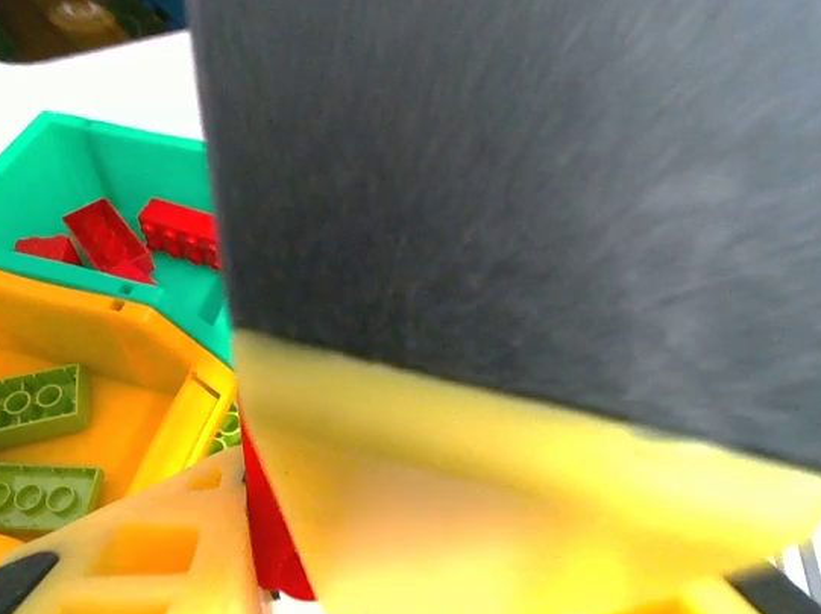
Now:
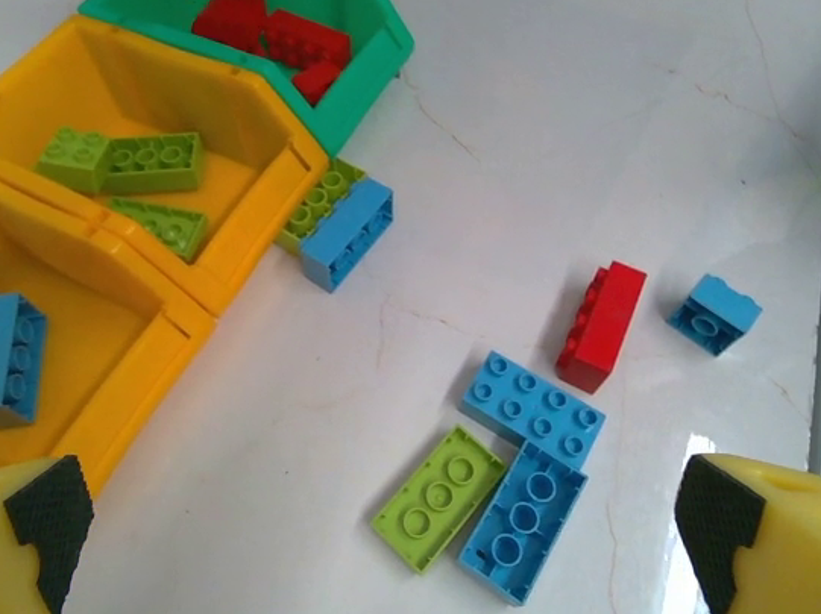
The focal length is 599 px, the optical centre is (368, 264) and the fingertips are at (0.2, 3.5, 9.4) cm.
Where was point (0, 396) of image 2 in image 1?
out of view
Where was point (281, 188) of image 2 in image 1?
[191, 425]
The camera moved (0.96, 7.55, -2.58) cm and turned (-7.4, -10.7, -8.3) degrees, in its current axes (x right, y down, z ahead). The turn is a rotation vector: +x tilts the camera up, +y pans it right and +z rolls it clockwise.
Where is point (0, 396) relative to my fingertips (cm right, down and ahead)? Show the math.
In image 1: out of view, so can't triangulate
Depth ≈ 28.2 cm
Right of the camera ≈ -17.5 cm
Down from the camera ≈ 6.3 cm
Offset = (right, down, depth) − fingertips = (-17.5, 6.3, 28.2) − (0.2, 3.5, 9.4) = (-17.7, 2.8, 18.8) cm
Is that point where the fingertips would close? no
